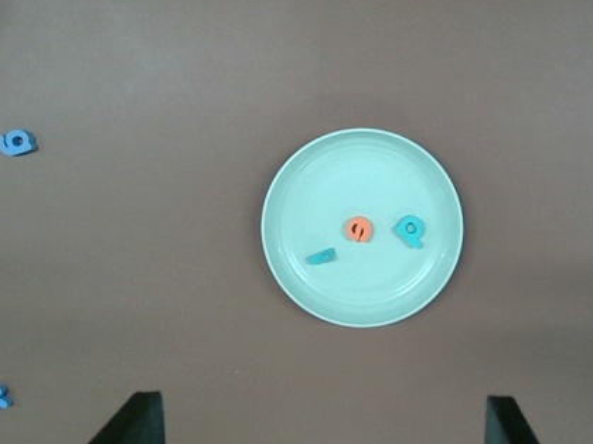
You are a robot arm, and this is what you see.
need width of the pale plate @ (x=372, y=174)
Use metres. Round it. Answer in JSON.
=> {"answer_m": 0.20}
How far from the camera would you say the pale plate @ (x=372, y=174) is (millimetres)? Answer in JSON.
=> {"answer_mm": 552}
